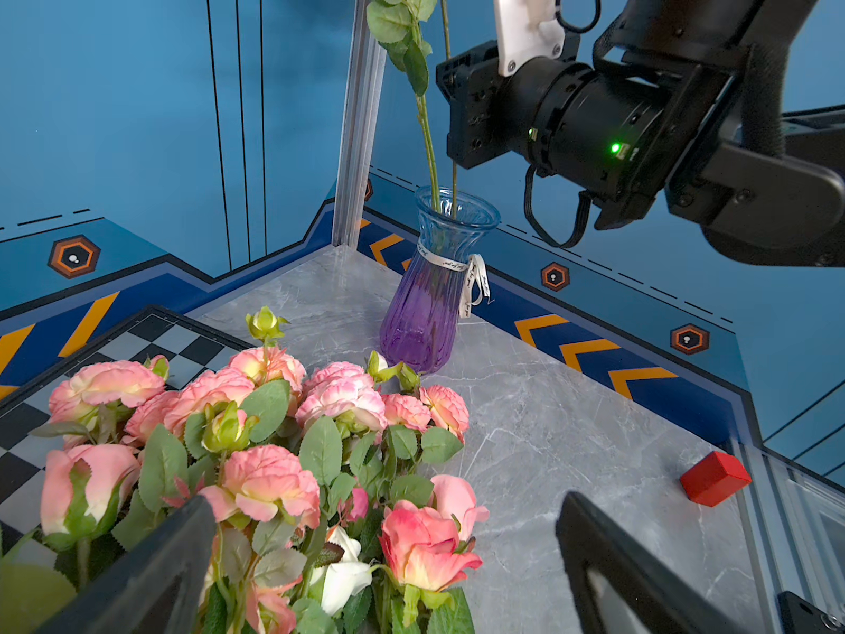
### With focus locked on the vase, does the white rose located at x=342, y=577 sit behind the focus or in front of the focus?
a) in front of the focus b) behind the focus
a) in front of the focus

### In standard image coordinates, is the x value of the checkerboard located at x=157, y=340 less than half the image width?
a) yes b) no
a) yes

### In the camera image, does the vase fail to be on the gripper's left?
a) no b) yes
b) yes

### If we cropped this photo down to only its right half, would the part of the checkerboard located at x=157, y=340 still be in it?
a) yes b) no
b) no

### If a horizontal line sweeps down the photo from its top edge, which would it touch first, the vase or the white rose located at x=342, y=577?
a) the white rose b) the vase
b) the vase

